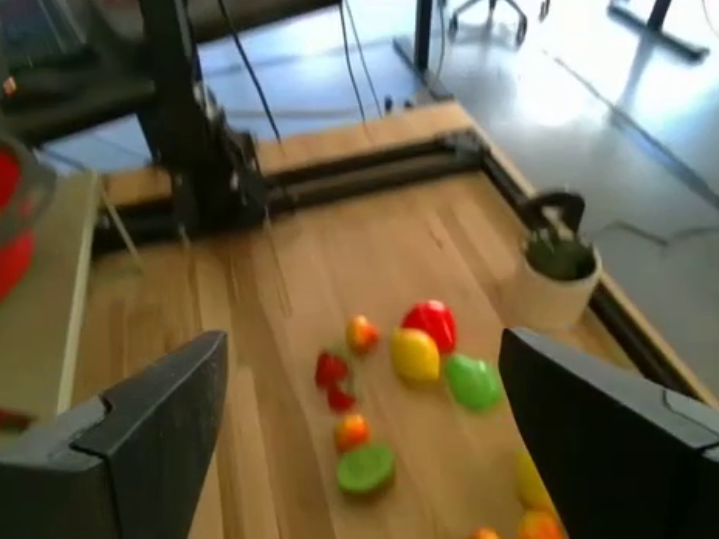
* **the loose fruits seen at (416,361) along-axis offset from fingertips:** 31.2 centimeters
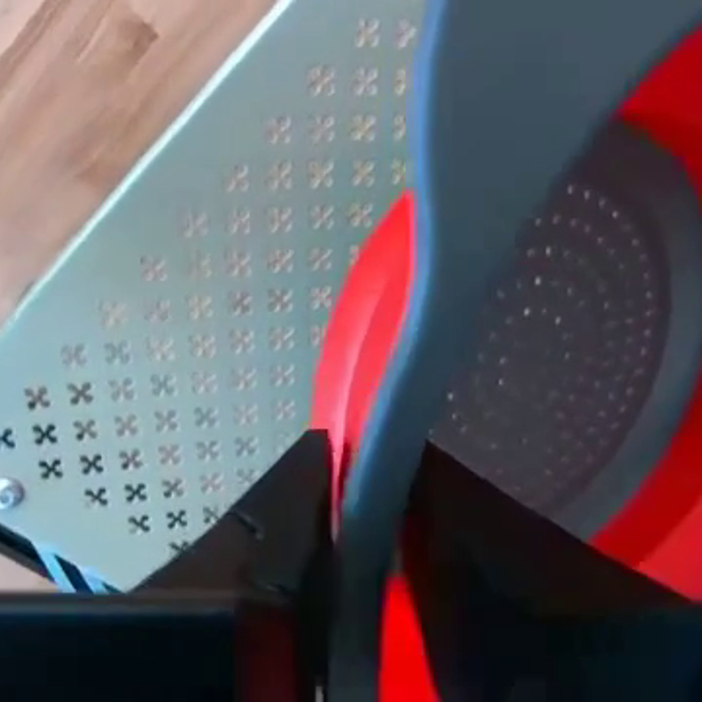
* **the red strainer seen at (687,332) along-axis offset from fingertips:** 6.9 centimeters
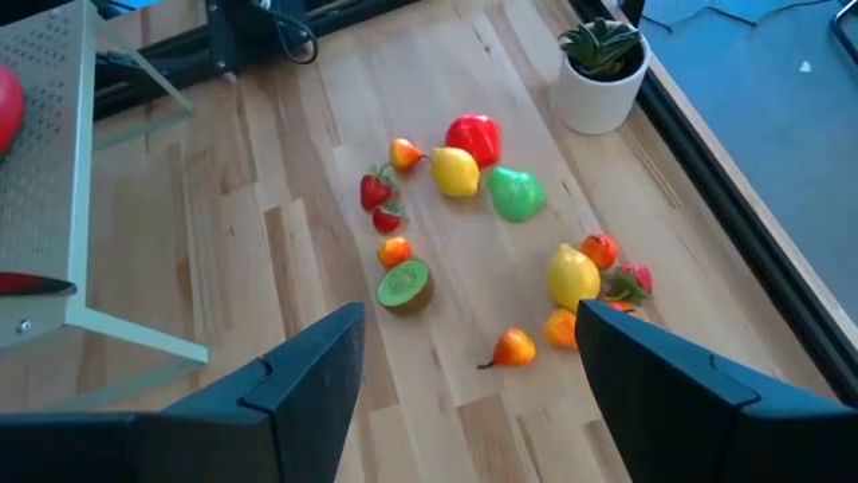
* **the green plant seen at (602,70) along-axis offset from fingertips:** 31.6 centimeters
